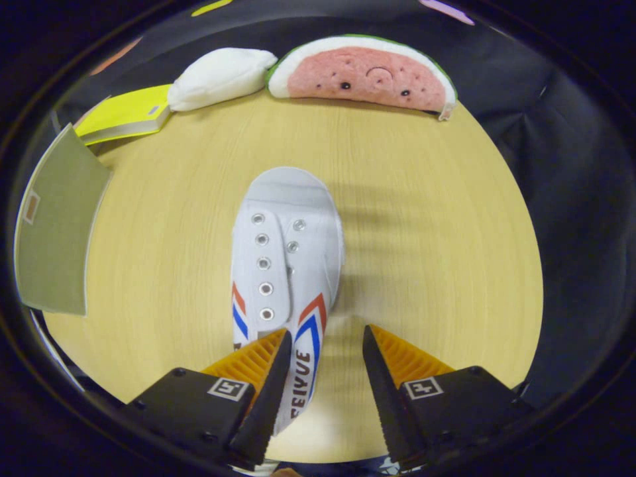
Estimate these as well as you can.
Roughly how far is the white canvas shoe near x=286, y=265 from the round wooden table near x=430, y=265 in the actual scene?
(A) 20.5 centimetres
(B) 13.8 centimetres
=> B
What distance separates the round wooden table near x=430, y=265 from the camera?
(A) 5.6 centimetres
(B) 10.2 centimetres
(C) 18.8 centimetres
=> C
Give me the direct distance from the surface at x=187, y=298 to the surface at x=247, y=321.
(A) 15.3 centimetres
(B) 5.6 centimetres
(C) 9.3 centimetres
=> C
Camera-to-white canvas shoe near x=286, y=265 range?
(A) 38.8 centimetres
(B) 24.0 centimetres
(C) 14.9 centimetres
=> C
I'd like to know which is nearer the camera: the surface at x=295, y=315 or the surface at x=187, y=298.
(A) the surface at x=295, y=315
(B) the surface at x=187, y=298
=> A
